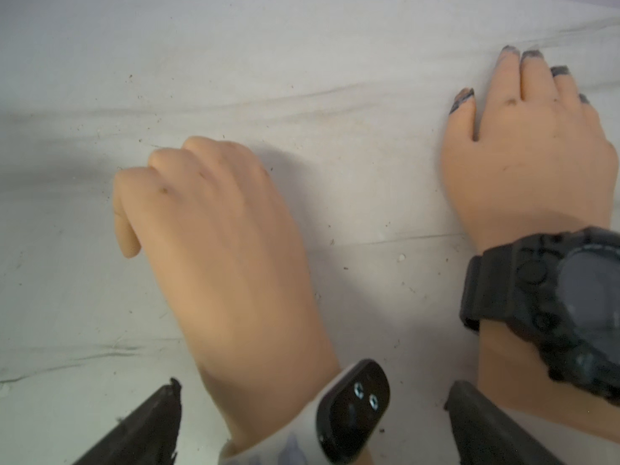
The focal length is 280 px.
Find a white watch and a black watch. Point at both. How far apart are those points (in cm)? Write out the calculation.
White watch: pixel (317, 445), depth ≈ 8.4 cm
Black watch: pixel (578, 290), depth ≈ 9.2 cm
Difference across the image ≈ 9.5 cm
Depth difference = 9.2 − 8.4 = 0.8 cm
Distance = √(difference across the image² + depth difference²) = √(9.5² + 0.8²) = 9.5 cm
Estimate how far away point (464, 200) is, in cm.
16.1
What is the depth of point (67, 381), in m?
0.15
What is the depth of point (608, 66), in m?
0.22
